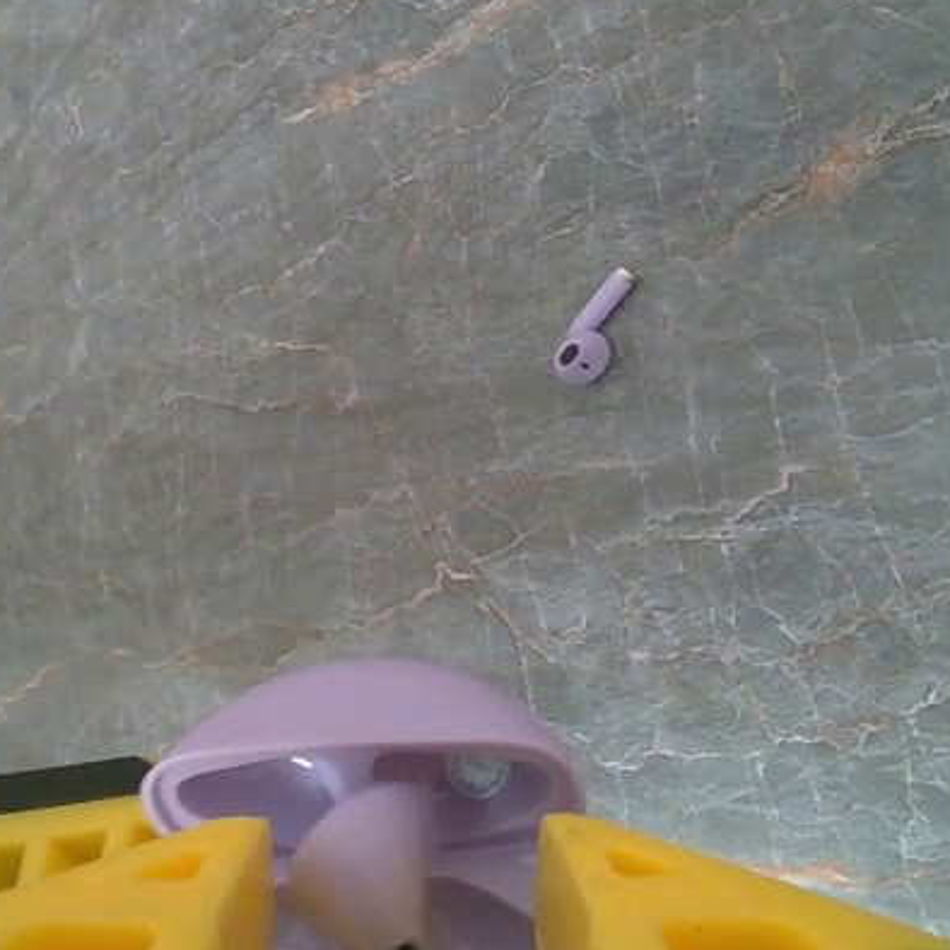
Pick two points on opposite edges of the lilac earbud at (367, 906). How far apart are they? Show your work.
True size ≈ 1.5 cm
Opposite edges: (290, 906), (427, 906)
Size in pixels = 427 - 290 = 137 px
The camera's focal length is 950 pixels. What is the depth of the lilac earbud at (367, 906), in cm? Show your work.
Distance = focal length × true size / size in pixels = 950 × 1.5 / 137 = 10.4 cm
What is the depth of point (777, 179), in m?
0.230
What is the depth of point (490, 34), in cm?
27.9
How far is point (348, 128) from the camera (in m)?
0.313
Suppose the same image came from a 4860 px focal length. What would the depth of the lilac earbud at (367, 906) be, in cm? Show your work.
Distance = focal length × true size / size in pixels = 4860 × 1.5 / 137 = 53.2 cm
